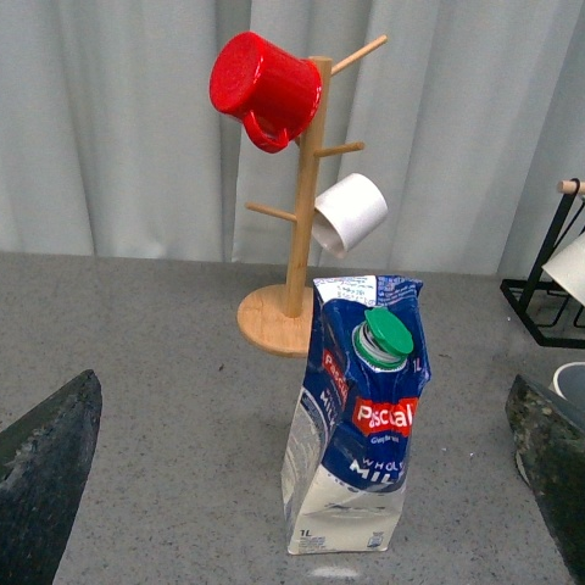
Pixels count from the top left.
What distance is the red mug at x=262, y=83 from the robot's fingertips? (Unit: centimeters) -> 33.1 centimeters
